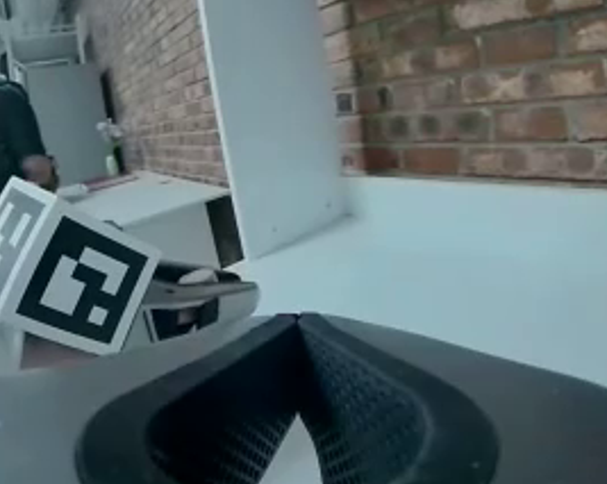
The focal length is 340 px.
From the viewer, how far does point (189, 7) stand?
951mm

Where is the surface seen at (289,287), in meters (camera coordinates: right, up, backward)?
(-0.018, -0.059, -0.459)

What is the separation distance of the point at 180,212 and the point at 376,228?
67.7 centimetres

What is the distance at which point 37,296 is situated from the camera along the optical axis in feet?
0.503

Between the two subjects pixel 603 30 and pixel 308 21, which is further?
pixel 308 21

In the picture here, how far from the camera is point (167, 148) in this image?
1.490m

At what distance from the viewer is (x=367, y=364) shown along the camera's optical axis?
0.283ft

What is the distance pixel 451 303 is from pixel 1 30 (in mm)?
4808

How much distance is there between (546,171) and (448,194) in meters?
0.151

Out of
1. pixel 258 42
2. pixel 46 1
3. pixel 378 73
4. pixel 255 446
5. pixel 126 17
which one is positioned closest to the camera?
pixel 255 446

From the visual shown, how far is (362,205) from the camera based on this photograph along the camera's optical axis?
2.069 ft

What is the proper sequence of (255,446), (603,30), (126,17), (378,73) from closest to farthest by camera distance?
(255,446), (603,30), (378,73), (126,17)

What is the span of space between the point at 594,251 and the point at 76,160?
2.475 meters

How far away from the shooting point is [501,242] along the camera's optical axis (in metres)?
0.456

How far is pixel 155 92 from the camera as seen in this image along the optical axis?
139.3 cm

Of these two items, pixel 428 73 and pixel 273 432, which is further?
pixel 428 73

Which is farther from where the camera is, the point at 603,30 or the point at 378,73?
the point at 378,73

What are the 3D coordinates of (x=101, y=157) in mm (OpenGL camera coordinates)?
(-1350, 494, -2051)

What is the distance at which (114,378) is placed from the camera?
0.252ft

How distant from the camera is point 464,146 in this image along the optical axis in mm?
513

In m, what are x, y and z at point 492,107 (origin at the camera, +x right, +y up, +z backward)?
(0.291, 0.191, -0.453)

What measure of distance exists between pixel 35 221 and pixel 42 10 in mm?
4253

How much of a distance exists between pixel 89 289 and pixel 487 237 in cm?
48.1
